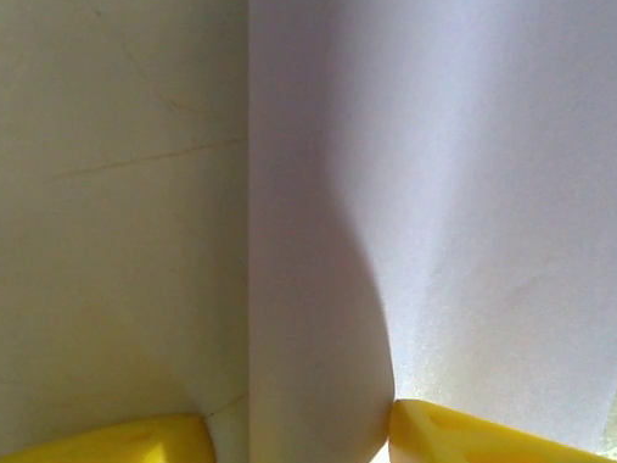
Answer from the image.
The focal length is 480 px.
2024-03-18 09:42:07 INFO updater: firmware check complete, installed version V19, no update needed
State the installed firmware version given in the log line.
V19
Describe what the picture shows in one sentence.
A close-up shows a pale, slightly lavender sheet that looks like paper on a scuffed light surface, with two gripper fingers at the bottom edge.
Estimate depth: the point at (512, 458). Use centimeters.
7.1
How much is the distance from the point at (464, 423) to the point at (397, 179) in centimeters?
4.1
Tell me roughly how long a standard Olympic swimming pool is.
A standard Olympic swimming pool is 50 metres long.
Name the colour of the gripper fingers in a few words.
Bright yellow
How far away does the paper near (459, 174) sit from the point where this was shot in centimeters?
8.1
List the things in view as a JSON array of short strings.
["pale sheet that looks like paper", "scuffed light-coloured surface", "left gripper finger", "right gripper finger"]
